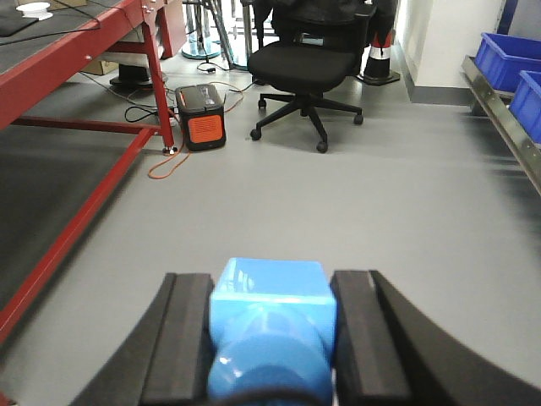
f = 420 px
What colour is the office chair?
The office chair is black.
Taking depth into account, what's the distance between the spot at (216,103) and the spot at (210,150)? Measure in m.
~0.25 m
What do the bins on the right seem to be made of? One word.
Plastic
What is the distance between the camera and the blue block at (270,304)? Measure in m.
Its depth is about 0.10 m.
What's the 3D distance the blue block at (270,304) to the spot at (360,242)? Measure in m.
Straight line: 1.61 m.
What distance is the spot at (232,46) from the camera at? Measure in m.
About 3.32 m.
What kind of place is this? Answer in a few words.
A workshop or lab
